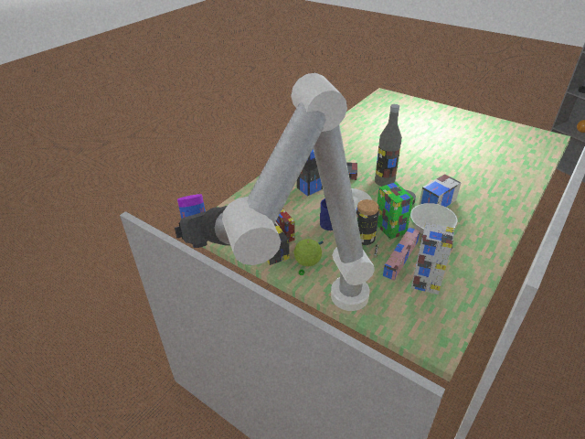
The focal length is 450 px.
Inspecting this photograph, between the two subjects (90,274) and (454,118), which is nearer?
(454,118)

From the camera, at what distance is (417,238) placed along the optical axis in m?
1.39

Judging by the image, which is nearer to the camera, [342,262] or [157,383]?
[342,262]

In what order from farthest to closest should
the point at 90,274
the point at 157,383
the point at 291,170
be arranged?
1. the point at 90,274
2. the point at 157,383
3. the point at 291,170

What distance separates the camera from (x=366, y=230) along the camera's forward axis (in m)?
1.37

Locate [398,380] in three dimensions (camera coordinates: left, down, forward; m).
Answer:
(-0.206, 0.312, 0.880)

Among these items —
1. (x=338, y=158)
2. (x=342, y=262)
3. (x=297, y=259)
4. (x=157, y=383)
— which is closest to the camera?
(x=338, y=158)

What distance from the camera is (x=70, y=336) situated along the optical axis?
1.97 metres

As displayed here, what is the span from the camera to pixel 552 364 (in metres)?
1.82

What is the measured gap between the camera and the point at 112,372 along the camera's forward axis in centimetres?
182.6

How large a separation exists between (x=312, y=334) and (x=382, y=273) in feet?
1.37

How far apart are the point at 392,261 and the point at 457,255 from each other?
0.23 metres

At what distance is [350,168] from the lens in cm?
170.2

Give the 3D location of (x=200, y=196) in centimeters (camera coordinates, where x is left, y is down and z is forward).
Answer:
(18.5, -4.7, 90.9)

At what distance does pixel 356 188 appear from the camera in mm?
1651

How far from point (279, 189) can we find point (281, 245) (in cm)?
58.1

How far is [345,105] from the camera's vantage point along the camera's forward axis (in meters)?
0.82

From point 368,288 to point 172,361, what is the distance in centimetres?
86.3

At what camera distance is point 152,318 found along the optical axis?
203.3 cm

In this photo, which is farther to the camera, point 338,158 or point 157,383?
point 157,383

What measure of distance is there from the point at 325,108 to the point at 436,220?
32.17 inches

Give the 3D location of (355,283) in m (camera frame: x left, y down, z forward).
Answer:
(-0.160, 0.162, 1.154)

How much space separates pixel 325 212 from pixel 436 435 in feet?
2.98
